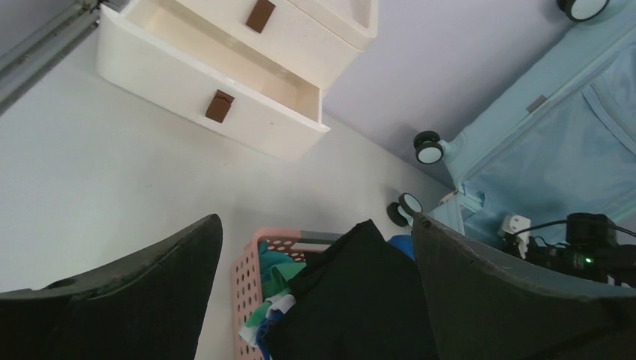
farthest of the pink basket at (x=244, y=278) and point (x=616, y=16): point (x=616, y=16)
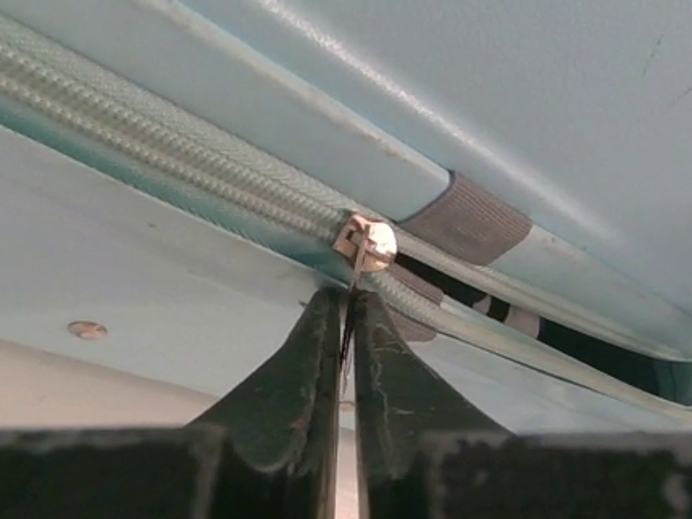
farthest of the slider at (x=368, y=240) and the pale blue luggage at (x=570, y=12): the slider
